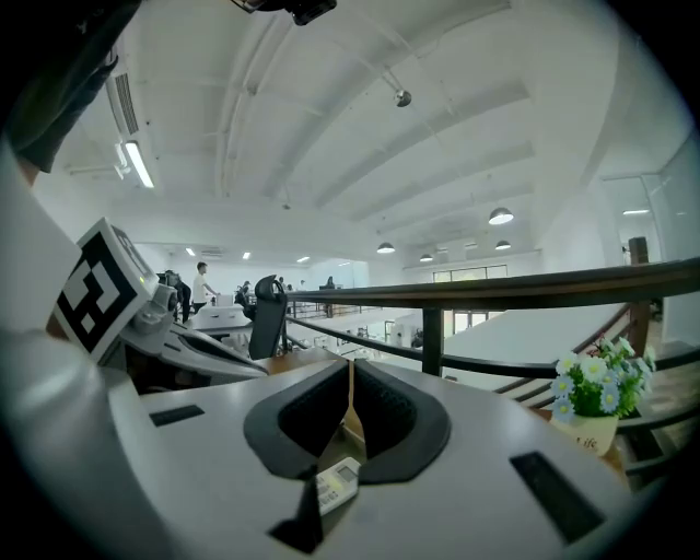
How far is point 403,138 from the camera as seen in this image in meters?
2.49

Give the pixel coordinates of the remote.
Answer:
[334, 488]

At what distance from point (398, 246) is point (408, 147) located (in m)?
4.56

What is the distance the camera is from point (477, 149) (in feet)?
7.74

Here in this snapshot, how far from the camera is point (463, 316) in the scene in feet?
21.82

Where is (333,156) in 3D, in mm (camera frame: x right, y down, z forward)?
(-381, -2513, 2967)

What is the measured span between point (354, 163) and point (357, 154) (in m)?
0.28

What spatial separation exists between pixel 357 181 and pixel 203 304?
14.986ft

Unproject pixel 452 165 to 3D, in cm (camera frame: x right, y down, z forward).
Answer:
(229.9, -256.3, 298.8)

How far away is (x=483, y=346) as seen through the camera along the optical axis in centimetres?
136.0

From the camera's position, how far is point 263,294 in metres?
1.08

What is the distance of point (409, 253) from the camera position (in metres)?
7.06

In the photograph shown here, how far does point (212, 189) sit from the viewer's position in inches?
117.12

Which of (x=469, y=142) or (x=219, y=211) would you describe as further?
(x=219, y=211)

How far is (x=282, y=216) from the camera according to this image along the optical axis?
14.327 feet

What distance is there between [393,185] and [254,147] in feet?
10.85

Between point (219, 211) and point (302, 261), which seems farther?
point (302, 261)

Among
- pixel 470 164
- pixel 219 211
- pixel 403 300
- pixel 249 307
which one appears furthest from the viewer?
pixel 219 211
